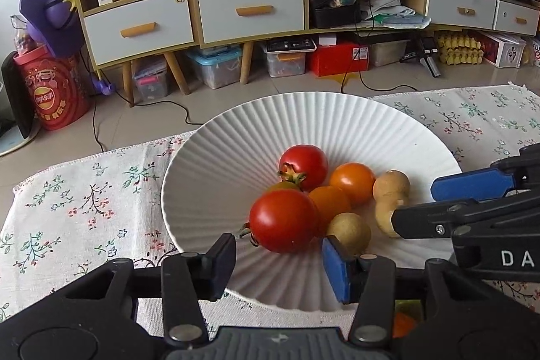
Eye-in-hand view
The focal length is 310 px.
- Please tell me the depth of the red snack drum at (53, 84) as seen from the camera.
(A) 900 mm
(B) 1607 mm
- A
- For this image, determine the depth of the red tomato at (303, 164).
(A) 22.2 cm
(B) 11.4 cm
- A
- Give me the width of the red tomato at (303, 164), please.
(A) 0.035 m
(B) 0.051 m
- A
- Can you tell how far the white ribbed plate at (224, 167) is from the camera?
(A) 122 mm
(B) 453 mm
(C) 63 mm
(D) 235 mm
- D
